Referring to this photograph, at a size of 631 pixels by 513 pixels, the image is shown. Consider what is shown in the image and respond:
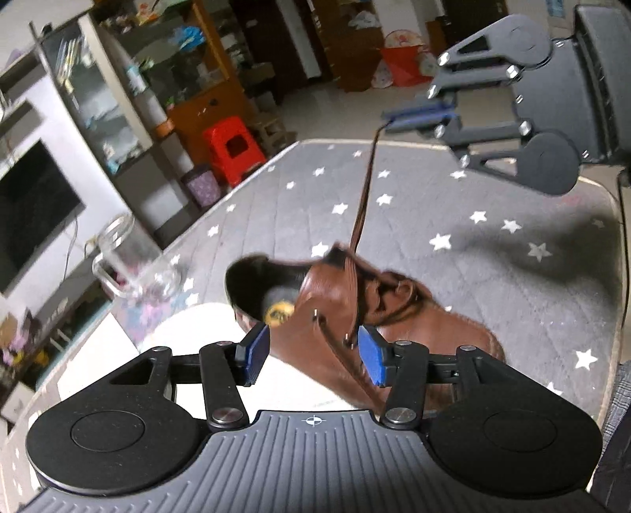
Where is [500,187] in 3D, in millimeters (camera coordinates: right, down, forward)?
(255, -97, 336)

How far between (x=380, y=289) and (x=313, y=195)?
0.301 metres

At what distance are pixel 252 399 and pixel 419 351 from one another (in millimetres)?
203

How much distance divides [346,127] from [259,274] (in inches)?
104.06

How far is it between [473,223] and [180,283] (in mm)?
416

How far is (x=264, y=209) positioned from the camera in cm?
48.7

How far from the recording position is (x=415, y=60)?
297.4cm

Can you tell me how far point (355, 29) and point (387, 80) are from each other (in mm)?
874

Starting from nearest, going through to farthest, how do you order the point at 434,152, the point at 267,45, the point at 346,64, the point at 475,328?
the point at 475,328 < the point at 434,152 < the point at 346,64 < the point at 267,45

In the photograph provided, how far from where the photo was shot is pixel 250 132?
227.0 centimetres

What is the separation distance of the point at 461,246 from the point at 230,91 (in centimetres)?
260.7

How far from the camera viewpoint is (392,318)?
7.40 inches

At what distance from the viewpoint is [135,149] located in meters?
1.592

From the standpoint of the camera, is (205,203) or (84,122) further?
(205,203)

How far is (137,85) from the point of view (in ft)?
5.015

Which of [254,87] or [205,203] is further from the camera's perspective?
[254,87]

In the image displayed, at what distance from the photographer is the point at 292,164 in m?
0.587

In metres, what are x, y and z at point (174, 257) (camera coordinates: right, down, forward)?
(-0.248, -0.002, 0.483)

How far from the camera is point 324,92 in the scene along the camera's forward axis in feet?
13.226

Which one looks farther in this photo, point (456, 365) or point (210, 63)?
point (210, 63)

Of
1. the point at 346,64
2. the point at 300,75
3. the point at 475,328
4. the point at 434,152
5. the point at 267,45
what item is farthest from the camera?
the point at 300,75

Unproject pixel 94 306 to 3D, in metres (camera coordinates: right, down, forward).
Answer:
(-1.468, 0.325, 1.554)

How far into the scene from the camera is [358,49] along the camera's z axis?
10.615 ft
